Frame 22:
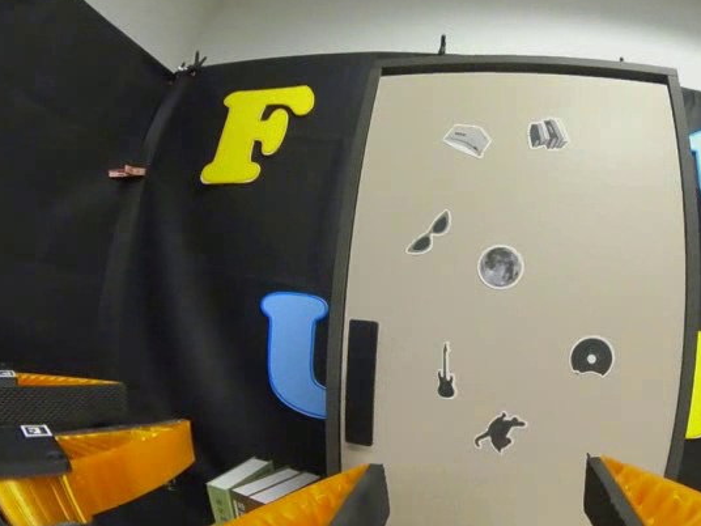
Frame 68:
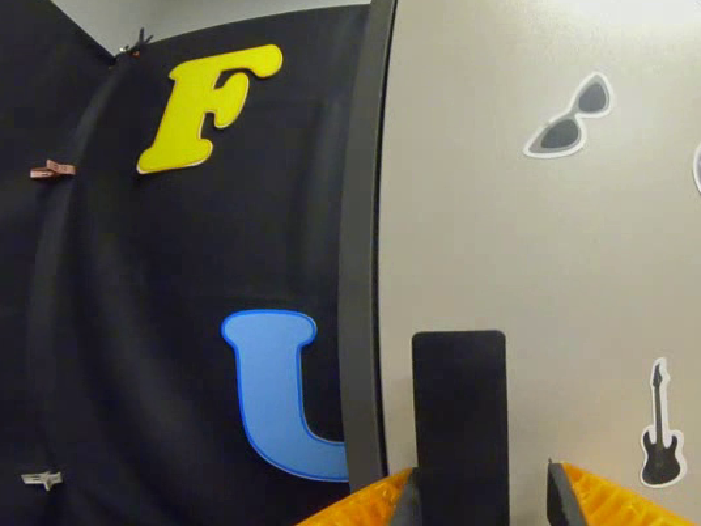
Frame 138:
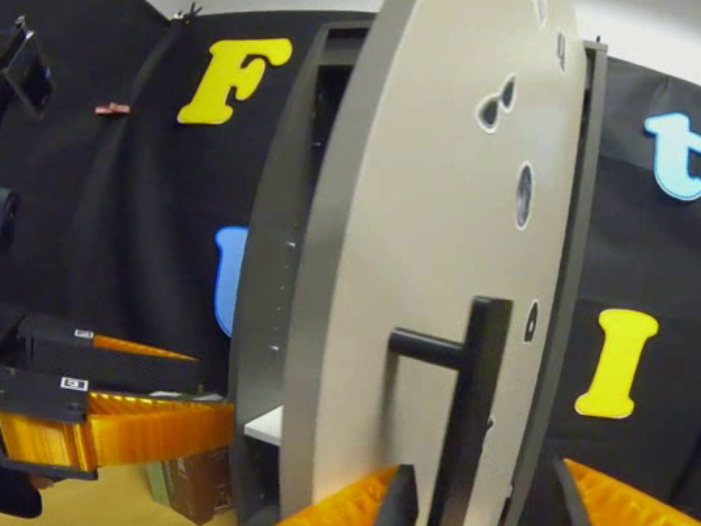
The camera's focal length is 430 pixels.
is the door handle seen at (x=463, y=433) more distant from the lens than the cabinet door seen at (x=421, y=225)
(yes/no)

no

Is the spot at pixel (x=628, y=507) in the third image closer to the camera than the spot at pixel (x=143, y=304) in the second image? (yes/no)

yes

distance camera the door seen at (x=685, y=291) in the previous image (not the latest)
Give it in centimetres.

about 13.0 cm

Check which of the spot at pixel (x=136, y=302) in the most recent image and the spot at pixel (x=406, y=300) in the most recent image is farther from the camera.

the spot at pixel (x=136, y=302) in the most recent image

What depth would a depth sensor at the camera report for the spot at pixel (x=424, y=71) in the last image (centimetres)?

about 14.3 cm

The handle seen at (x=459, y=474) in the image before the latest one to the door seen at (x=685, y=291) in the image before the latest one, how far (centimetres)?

about 12.4 cm

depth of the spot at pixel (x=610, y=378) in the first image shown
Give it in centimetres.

about 32.8 cm

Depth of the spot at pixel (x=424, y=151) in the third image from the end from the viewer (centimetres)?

about 44.2 cm

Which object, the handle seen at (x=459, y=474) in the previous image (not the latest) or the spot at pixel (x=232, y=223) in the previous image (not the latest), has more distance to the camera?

the spot at pixel (x=232, y=223) in the previous image (not the latest)

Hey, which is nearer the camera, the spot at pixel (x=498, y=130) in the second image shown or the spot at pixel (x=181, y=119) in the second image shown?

the spot at pixel (x=498, y=130) in the second image shown

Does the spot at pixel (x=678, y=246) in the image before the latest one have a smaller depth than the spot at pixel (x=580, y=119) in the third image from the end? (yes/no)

yes

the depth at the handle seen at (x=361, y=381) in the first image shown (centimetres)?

about 41.6 cm

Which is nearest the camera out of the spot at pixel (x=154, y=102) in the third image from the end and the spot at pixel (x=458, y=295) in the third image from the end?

the spot at pixel (x=458, y=295) in the third image from the end

